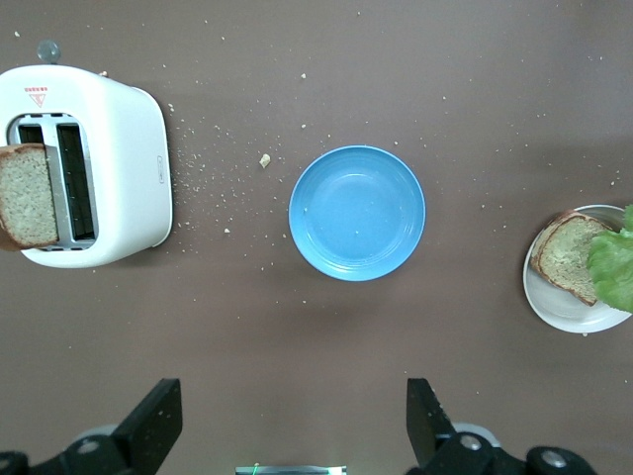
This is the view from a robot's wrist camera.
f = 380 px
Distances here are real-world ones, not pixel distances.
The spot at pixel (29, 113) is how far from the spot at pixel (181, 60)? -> Approximately 216 millimeters.
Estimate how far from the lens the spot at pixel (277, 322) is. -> The camera is 616 millimeters from the spot at pixel (277, 322).
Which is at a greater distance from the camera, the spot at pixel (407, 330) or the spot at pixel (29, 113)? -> The spot at pixel (407, 330) is further.
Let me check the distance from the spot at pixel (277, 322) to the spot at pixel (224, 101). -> roughly 346 millimeters
